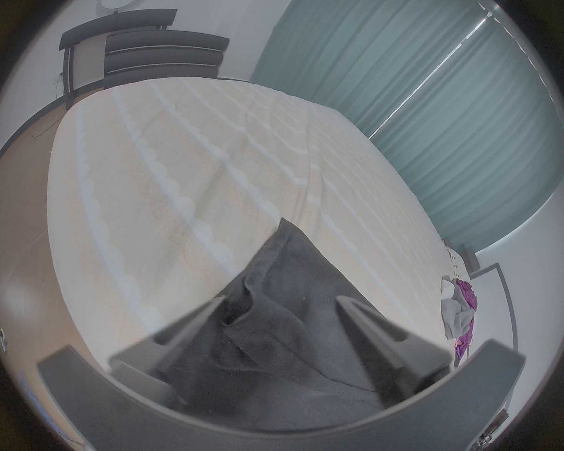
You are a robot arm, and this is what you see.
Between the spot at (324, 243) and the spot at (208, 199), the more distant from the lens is the spot at (324, 243).
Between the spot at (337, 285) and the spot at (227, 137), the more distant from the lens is the spot at (227, 137).
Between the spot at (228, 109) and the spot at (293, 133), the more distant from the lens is the spot at (293, 133).
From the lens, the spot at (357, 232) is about 9.7 inches away.
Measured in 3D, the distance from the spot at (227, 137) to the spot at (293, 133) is 6.8 inches.
